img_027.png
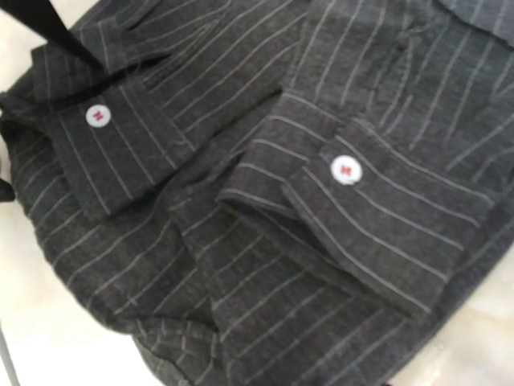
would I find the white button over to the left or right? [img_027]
Right
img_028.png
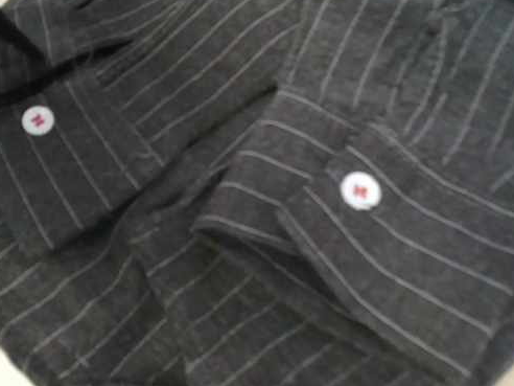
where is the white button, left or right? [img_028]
Right
